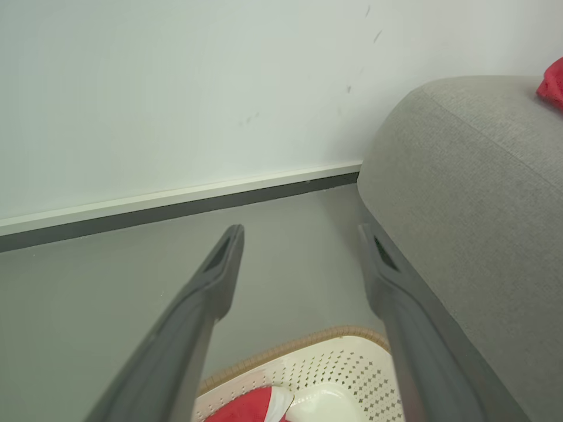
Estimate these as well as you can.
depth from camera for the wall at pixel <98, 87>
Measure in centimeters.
39.4 centimeters

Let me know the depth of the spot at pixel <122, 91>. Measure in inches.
16.0 inches

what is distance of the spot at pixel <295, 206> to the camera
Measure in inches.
25.8 inches

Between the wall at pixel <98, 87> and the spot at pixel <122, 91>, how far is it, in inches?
1.1 inches

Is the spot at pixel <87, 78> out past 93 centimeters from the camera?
no

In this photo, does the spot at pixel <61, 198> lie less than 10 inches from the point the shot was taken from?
no

